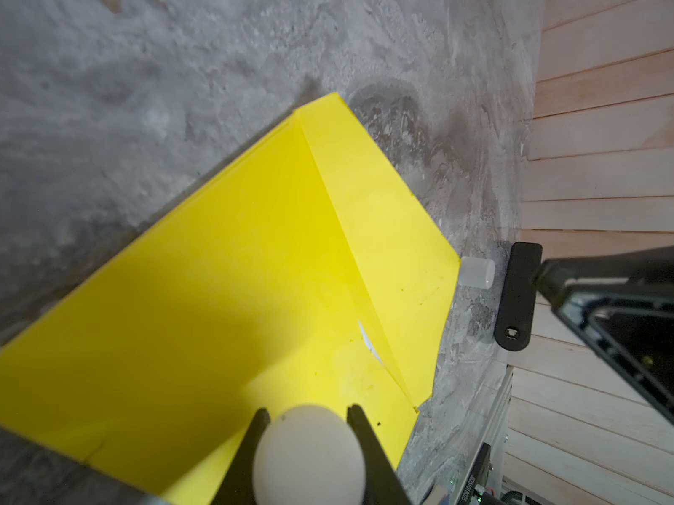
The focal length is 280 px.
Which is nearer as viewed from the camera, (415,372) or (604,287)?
(604,287)

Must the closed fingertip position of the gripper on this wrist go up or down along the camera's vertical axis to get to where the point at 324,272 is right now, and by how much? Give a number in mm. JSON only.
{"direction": "up", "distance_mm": 45}

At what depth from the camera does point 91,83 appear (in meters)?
0.058

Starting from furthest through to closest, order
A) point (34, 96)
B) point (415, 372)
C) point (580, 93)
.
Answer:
point (580, 93)
point (415, 372)
point (34, 96)

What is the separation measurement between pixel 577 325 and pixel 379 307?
0.092 meters

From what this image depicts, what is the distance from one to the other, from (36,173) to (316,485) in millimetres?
86

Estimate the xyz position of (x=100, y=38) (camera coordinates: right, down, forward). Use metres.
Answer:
(-0.053, -0.045, 0.059)

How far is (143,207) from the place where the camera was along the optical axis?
2.69 inches

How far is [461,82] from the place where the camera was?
234 millimetres

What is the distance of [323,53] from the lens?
11.4 centimetres

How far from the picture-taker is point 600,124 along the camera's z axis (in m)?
0.512

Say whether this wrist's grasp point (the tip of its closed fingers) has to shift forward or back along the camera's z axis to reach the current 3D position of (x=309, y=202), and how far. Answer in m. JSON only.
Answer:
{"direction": "forward", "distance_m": 0.018}

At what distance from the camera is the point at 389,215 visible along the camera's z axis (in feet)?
0.498

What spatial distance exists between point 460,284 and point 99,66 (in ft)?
0.951

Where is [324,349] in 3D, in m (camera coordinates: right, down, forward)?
(-0.007, 0.041, 0.126)

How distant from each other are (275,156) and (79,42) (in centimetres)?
5.4

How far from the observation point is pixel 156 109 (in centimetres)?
6.9

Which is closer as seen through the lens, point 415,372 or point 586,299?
point 586,299

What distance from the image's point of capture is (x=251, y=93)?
9.0 cm

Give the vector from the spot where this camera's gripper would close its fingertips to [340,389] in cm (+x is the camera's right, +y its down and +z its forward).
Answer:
(1.2, 1.0, 4.6)

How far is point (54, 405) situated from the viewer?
2.19 inches

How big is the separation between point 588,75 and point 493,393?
1.661ft

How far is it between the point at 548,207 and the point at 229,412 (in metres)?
0.651

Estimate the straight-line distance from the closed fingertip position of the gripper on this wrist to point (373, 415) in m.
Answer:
0.084

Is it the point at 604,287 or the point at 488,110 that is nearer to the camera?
the point at 604,287

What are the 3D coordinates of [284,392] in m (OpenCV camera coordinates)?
(-0.022, 0.052, 0.109)

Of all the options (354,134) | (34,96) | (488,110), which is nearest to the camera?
(34,96)
